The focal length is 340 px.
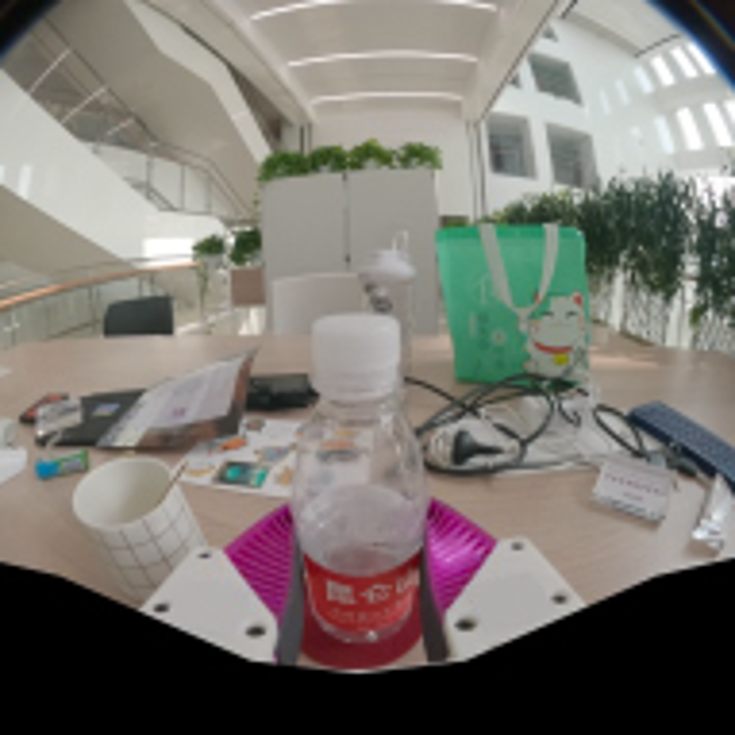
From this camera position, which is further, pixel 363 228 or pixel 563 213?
pixel 563 213

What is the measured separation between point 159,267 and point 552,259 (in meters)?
4.45

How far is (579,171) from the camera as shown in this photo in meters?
4.76

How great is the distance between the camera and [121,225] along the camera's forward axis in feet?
9.27

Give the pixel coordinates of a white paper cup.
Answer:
(128, 517)

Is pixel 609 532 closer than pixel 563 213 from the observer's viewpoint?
Yes

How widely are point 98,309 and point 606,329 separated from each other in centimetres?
602.2

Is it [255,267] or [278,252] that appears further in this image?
[255,267]

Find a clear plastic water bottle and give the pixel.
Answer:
[359, 486]

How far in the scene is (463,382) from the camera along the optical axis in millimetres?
537

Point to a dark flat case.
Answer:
(690, 448)

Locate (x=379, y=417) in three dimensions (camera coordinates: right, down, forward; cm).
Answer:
(0.4, 1.6, 10.5)

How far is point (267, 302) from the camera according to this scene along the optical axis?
9.784 feet

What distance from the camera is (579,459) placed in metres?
0.30

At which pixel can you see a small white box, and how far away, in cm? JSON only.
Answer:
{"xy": [633, 490], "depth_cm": 22.2}

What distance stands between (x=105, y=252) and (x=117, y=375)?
3.37 meters

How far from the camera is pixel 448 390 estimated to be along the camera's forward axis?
0.51 meters

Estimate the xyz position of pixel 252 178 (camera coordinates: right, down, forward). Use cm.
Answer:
(-217.2, -358.4, 538.6)

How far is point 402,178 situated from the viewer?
8.205ft

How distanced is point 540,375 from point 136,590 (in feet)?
1.79

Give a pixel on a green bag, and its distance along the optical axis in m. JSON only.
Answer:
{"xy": [513, 302], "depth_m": 0.465}

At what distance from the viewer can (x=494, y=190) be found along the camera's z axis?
5.82m
